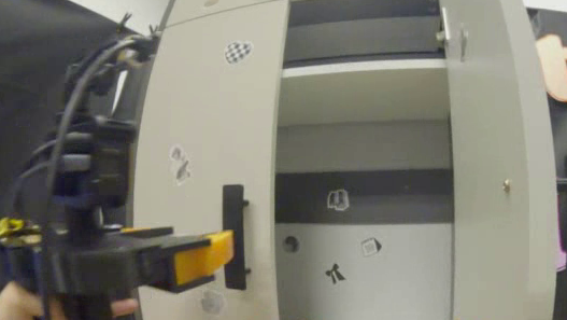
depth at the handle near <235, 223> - 7 inches
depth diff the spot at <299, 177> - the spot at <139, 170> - 3 inches
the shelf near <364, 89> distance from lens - 8 inches
